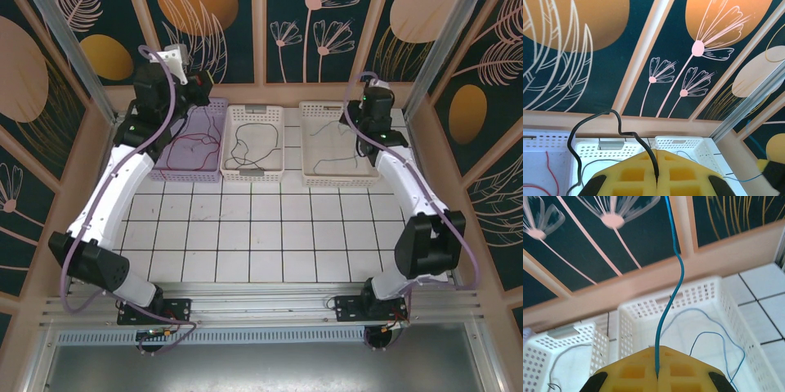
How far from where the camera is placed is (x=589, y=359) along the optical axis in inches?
16.57

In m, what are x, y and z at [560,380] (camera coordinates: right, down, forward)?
(-0.239, 0.218, 0.411)

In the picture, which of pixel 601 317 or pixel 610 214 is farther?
pixel 601 317

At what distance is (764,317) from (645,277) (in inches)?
11.69

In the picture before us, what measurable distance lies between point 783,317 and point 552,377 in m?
0.580

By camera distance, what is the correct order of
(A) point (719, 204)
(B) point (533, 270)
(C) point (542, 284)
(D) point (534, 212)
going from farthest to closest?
(C) point (542, 284), (B) point (533, 270), (A) point (719, 204), (D) point (534, 212)

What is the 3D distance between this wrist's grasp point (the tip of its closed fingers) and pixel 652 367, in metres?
0.027

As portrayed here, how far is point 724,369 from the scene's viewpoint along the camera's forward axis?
0.318 m

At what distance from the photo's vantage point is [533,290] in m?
0.412

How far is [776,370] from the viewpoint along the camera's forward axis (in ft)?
0.968

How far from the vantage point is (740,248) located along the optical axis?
41.1 centimetres

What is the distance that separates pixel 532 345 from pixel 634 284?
0.316 m

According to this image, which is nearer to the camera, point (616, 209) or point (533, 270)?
point (616, 209)

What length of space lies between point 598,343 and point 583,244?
0.744ft

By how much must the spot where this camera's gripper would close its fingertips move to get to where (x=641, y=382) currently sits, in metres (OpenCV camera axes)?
(-0.006, -0.003, -0.036)

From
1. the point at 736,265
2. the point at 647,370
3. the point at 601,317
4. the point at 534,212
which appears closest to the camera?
the point at 647,370

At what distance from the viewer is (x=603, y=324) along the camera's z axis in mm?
483

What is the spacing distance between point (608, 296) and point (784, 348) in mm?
429

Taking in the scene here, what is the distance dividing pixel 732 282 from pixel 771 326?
0.144 metres

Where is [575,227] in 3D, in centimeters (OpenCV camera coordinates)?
(-15.2, -13.3, 31.2)

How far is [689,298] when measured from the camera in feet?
1.315

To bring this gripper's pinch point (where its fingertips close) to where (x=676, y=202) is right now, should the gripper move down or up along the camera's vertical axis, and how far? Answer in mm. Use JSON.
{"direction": "up", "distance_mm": 212}

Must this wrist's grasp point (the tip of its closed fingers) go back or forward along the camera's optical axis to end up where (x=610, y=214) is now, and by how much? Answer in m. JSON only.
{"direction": "forward", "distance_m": 0.210}

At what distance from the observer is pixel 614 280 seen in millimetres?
428

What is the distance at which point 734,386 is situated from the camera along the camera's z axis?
0.298 m

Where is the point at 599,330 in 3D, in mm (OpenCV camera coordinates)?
(-135, 86, 402)

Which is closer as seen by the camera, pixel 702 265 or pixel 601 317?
pixel 702 265
